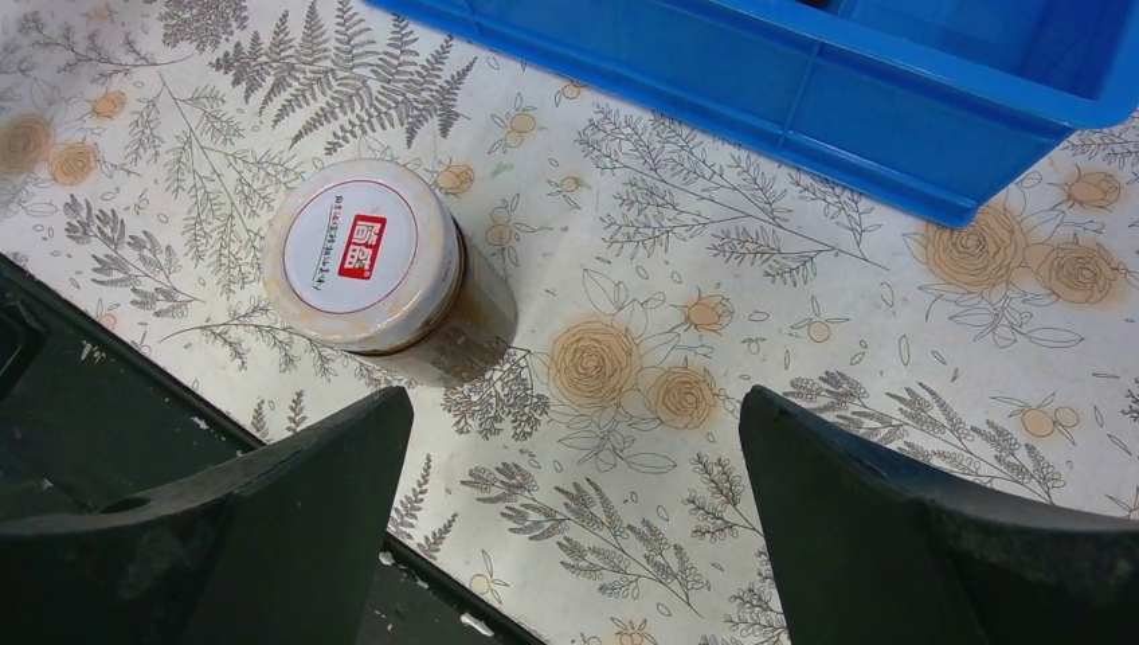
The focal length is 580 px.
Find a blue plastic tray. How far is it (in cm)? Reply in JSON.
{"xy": [911, 97], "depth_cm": 19.9}
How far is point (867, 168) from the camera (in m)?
0.24
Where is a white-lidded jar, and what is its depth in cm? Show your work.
Pixel: (382, 285)
Endpoints: (315, 339), (457, 226)
Apparent size = sqrt((457 - 315)^2 + (339 - 226)^2) = 181 px
Actual size ≈ 5.5 cm
Distance = focal length * actual size / apparent size = 580 * 5.5 / 181 = 17.6 cm
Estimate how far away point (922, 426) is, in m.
0.23
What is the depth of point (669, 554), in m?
0.23
